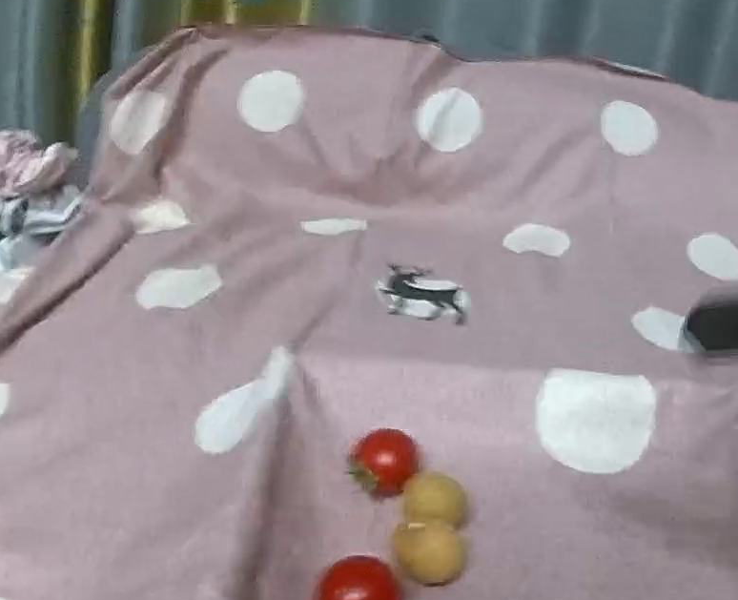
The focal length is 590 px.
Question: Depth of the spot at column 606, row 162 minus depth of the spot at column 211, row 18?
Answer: roughly -13.2 in

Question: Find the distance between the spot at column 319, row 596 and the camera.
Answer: roughly 7.2 in

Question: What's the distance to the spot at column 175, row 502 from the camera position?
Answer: roughly 9.6 in

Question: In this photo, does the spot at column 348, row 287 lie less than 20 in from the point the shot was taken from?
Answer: yes

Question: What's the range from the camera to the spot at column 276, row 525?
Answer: roughly 8.5 in

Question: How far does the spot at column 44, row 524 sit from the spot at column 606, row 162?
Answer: roughly 23.7 in

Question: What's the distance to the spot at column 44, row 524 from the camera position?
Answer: roughly 8.9 in

